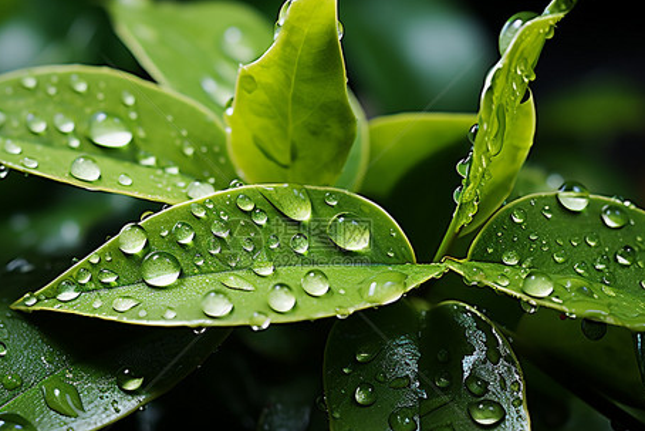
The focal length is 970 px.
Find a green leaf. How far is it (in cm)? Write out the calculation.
Pixel: (242, 262)
Endpoints: (16, 305), (442, 266)
Size in the image = sqrt((442 - 16)^2 + (305 - 266)^2) = 428 px
Physical size ≈ 5.0 cm
Distance = focal length * physical size / size in the image = 970 * 5.0 / 428 = 11.3 cm
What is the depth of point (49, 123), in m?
0.137
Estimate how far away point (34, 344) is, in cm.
12.3
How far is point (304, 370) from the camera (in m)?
0.145
